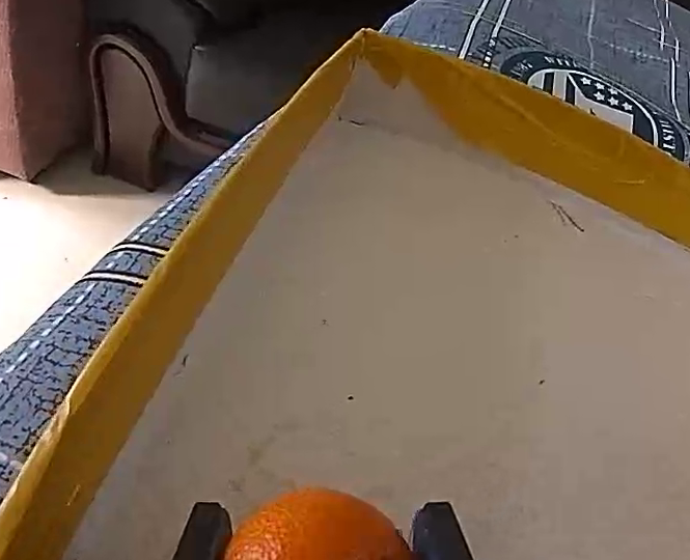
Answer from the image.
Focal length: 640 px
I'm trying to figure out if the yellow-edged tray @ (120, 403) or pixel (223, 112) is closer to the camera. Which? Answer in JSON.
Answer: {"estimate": "yellow-edged tray @ (120, 403)"}
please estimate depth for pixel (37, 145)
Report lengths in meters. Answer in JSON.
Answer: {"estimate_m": 1.283}
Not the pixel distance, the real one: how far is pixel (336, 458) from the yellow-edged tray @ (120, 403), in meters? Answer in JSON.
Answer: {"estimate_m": 0.058}
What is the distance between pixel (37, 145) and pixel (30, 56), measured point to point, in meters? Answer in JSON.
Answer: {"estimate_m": 0.229}
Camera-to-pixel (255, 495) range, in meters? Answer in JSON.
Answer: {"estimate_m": 0.148}
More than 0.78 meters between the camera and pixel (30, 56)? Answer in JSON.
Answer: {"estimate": true}
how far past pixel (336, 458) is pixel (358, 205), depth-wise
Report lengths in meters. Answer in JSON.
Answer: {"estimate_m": 0.066}
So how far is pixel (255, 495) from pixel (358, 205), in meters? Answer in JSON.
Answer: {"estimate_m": 0.115}
